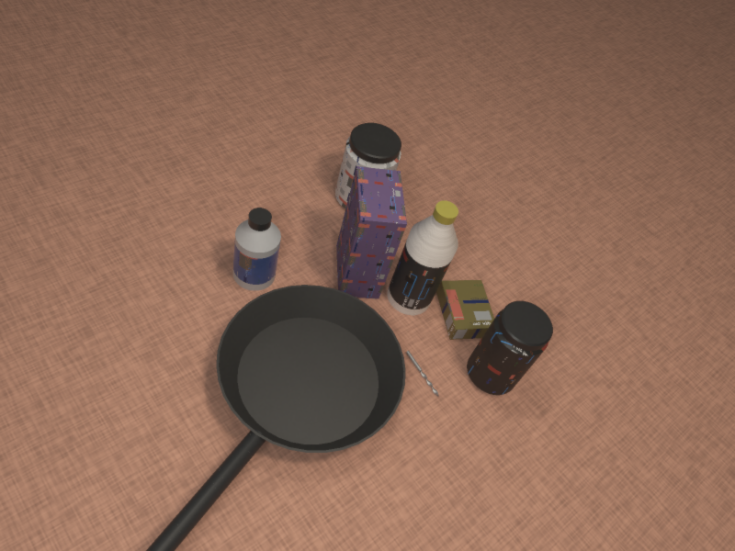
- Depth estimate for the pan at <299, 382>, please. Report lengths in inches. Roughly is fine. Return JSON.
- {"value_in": 33}
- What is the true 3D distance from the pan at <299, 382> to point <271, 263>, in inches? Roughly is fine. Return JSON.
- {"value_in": 7}
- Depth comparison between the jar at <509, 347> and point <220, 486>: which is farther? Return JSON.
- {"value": "jar at <509, 347>"}
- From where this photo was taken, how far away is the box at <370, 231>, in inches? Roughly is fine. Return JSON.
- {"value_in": 32}
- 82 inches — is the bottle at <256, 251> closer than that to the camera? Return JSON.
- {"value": true}
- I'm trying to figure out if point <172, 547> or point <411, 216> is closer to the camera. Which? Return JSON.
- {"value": "point <172, 547>"}
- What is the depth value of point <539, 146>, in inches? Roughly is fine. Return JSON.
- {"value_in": 49}
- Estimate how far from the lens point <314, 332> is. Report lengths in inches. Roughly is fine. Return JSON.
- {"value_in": 34}
